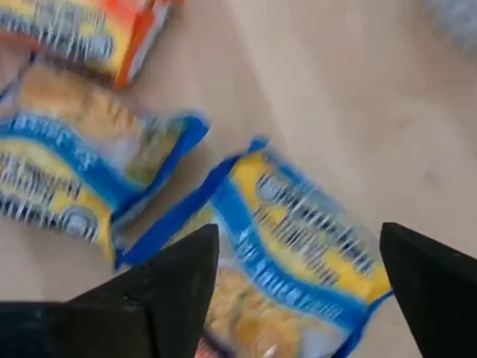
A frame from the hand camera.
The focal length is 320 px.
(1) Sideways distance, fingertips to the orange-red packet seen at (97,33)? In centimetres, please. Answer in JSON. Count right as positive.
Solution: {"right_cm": -12.8}
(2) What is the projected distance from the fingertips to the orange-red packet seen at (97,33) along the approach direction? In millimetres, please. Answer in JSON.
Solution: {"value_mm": 146}
